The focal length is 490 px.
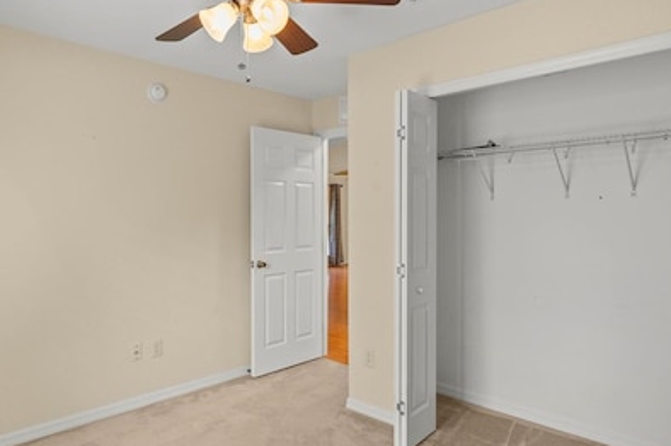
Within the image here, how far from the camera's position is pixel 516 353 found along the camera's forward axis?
11.6 feet

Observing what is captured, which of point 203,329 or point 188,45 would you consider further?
point 203,329

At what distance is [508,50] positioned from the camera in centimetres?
286

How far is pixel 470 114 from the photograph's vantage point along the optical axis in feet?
12.1

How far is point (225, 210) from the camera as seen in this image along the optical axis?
4056 mm

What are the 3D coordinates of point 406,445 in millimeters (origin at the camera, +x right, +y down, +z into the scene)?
(397, 1298, 2908)

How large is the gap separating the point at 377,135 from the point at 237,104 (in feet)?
4.55

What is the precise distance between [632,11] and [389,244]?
1.80 meters

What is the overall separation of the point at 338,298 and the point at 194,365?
417 cm

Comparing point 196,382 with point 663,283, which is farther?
point 196,382

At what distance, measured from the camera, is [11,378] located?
9.21 ft

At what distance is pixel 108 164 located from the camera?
3275mm

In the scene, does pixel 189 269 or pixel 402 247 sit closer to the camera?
pixel 402 247

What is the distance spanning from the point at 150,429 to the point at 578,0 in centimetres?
352

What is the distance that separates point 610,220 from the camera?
316cm

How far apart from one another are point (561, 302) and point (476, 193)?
3.02 feet

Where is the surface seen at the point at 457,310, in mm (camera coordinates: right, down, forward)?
(894, 660, 3788)

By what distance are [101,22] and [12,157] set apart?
3.23ft

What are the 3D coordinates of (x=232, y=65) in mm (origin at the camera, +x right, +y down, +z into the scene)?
(-795, -1195, 3633)

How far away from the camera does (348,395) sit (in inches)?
146

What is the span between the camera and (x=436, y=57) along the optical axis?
3.15m
